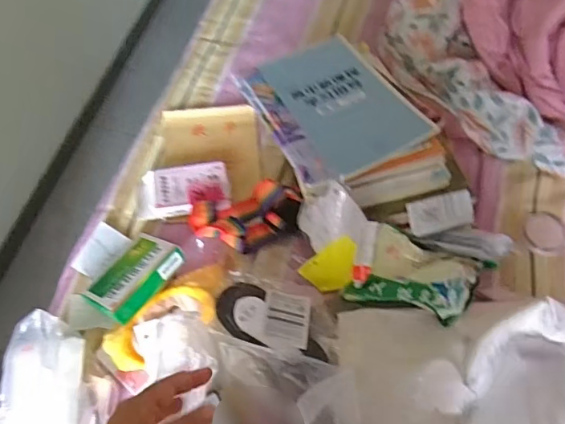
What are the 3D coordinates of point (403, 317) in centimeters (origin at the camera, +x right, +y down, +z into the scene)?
(18.4, 16.3, 75.6)

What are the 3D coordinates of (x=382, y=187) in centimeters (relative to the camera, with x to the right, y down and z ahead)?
(15.0, -3.5, 76.2)

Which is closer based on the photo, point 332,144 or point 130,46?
point 332,144

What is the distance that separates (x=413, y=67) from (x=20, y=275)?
126.5 centimetres

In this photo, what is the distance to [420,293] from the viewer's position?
74.9 centimetres

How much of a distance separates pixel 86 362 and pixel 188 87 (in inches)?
24.27

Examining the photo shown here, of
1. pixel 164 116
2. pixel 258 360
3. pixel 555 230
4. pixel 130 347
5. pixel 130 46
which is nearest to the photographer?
pixel 258 360

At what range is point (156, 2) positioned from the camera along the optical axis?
2.100 metres

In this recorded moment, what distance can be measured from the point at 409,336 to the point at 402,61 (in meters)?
0.570

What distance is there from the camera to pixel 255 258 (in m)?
0.857

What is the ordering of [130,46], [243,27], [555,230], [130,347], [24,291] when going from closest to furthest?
1. [130,347]
2. [555,230]
3. [243,27]
4. [24,291]
5. [130,46]

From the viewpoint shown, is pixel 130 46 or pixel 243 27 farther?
pixel 130 46

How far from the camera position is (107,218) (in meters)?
0.894

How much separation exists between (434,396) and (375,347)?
102 millimetres

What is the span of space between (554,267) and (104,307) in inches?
28.83

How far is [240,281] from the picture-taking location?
790mm

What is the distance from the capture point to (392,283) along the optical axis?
0.769 m

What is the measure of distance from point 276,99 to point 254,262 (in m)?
0.279

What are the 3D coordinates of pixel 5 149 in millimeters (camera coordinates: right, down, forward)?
(-885, -197, 1532)

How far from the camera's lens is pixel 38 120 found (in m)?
1.641

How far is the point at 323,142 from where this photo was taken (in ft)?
2.624

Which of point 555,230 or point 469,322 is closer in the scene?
point 469,322

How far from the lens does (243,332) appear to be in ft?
2.477
